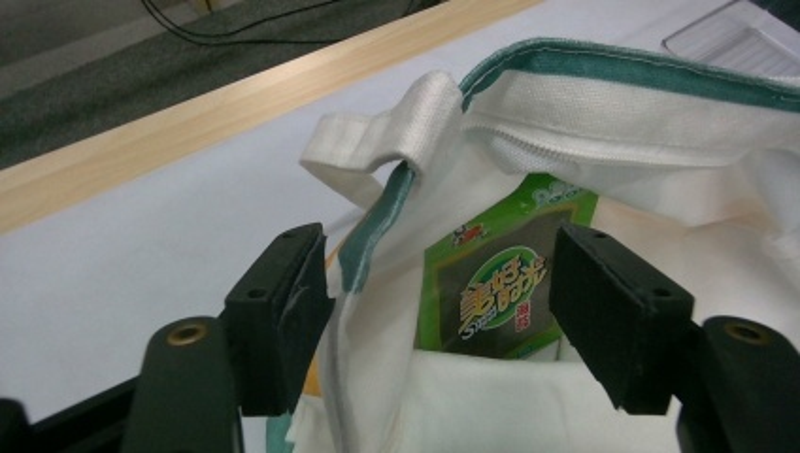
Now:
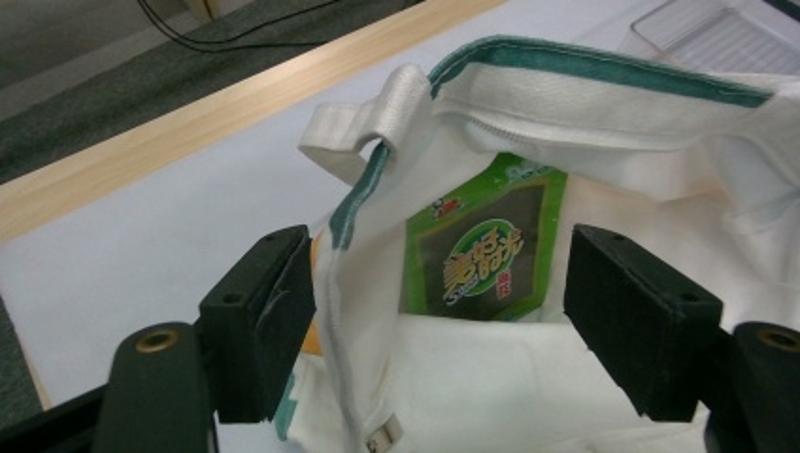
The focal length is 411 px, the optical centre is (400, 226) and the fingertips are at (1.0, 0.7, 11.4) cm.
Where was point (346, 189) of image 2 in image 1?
[353, 209]
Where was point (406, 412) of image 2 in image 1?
out of view
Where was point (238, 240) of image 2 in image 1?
[231, 257]
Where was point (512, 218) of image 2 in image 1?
[535, 245]
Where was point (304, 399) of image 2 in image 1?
[302, 441]
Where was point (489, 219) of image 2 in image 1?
[511, 247]
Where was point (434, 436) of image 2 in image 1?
out of view
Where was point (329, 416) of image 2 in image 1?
out of view
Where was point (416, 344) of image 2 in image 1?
[429, 384]
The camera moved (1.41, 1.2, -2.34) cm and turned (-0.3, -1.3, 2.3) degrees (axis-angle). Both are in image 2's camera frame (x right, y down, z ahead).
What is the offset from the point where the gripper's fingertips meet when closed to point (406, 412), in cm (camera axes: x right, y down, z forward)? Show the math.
Match in image 1: out of view, so can't triangulate
Estimated depth: about 21.1 cm
Right of the camera = (x - centre x) * depth / focal length = (406 - 400) * 21.1 / 411 = 0.3 cm
Down from the camera = (y - centre y) * depth / focal length = (412 - 226) * 21.1 / 411 = 9.5 cm
From the fingertips = (right, down, depth) - fingertips = (0.3, 9.5, 21.1) - (1.0, 0.7, 11.4) = (-0.7, 8.8, 9.7) cm
If I closed now, would that point be between the fingertips? no
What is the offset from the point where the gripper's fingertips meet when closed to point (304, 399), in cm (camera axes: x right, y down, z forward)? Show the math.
Match in image 1: (302, 441)
Lens distortion: small
With the camera's turn undone = (302, 441) rotated by (0.3, 1.3, -2.3) degrees = (321, 441)
Parallax in y = 441 - 399 = 42 px
Pixels from centre = 441 - 226 = 215 px
Depth = (focal length * move down - pixels from centre * move ahead) / parallax = (411 * 1.2 - 215 * (-2.34)) / 42 = (493.2 - (-503.1)) / 42 = 996.3 / 42 = 23.7 cm
Right of the camera = (x - centre x) * depth / focal length = (304 - 400) * 23.7 / 411 = -5.5 cm
Down from the camera = (y - centre y) * depth / focal length = (399 - 226) * 23.7 / 411 = 10.0 cm
From the fingertips = (right, down, depth) - fingertips = (-5.5, 10.0, 23.7) - (1.0, 0.7, 11.4) = (-6.5, 9.3, 12.3) cm
If I closed now, would that point be between the fingertips? no
